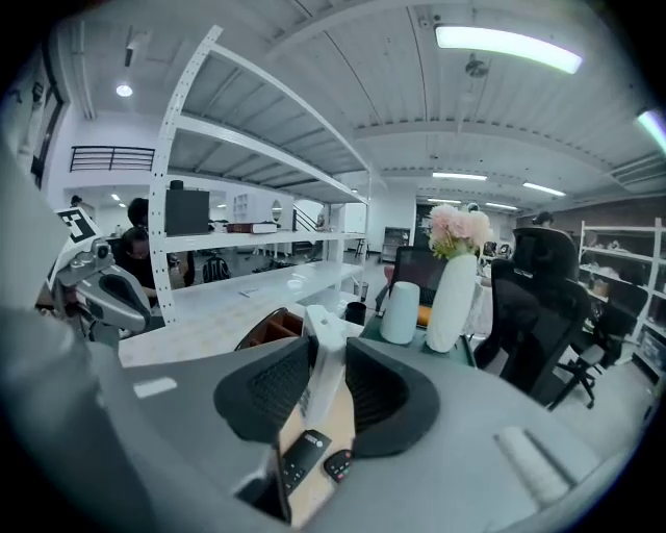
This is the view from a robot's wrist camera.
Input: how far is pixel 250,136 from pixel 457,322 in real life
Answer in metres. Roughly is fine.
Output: 1.72 m
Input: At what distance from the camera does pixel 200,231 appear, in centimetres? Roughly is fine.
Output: 48 cm
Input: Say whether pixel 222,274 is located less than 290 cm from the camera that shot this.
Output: Yes
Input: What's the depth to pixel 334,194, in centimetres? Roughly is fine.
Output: 152 cm
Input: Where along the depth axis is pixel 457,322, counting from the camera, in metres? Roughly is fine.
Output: 0.24 m
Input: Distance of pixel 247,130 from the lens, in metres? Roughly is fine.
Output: 0.96 m
